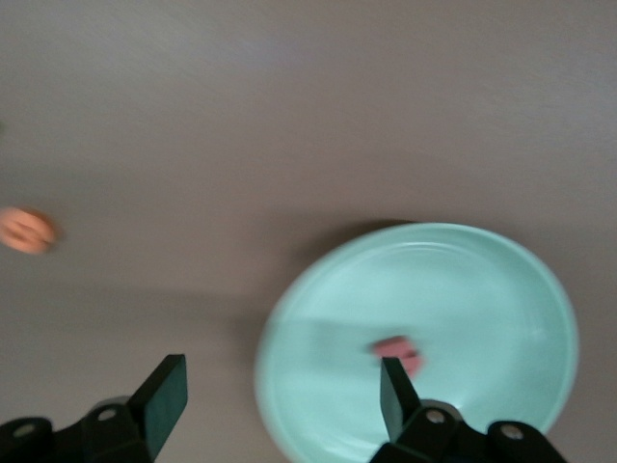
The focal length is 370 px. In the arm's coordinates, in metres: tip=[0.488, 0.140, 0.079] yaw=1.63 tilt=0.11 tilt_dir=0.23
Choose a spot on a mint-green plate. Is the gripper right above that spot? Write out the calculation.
Mint-green plate: at (485, 311)
Spot straight below the gripper: (289, 309)
Offset right in the picture ≈ 0.129 m
Offset up in the picture ≈ -0.013 m
Picture right, in the arm's axes = (cos(yaw), sin(yaw)) = (cos(1.63), sin(1.63)) = (-0.059, 0.998)
Picture up, in the arm's axes = (-sin(yaw), cos(yaw)) = (-0.998, -0.059)
Move = offset right × picture right + offset up × picture up = 0.129 × (-0.059, 0.998) + (-0.013) × (-0.998, -0.059) = (0.005, 0.130) m
Target = tip + move = (0.488, 0.140) + (0.005, 0.130) = (0.493, 0.270) m
Length of the move = √(0.005² + 0.130²) = 0.130 m
Lined up (within 0.02 m)? 0.130 ≥ 0.02, so no
